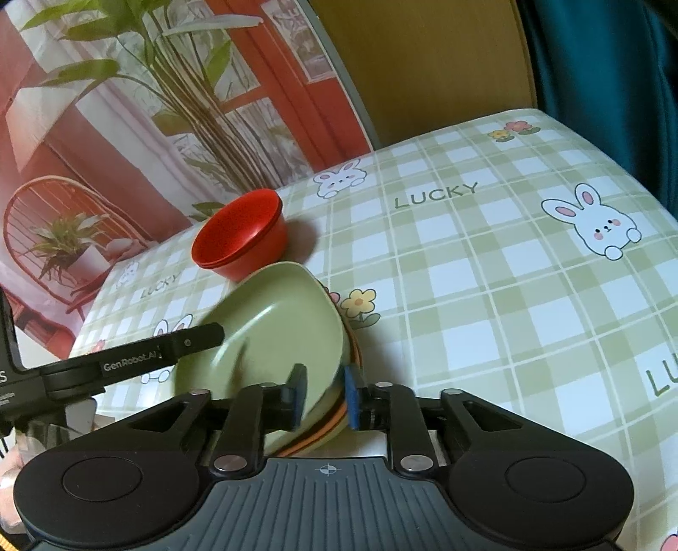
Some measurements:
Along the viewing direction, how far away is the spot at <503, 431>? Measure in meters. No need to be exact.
0.06 meters.

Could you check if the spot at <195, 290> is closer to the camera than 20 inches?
Yes.

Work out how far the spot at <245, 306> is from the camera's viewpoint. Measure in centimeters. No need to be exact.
23 centimeters.

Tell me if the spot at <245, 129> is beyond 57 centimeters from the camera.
No.

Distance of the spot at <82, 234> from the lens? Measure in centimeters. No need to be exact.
56 centimeters.

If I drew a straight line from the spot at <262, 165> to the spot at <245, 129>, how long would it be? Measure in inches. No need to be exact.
3 inches.

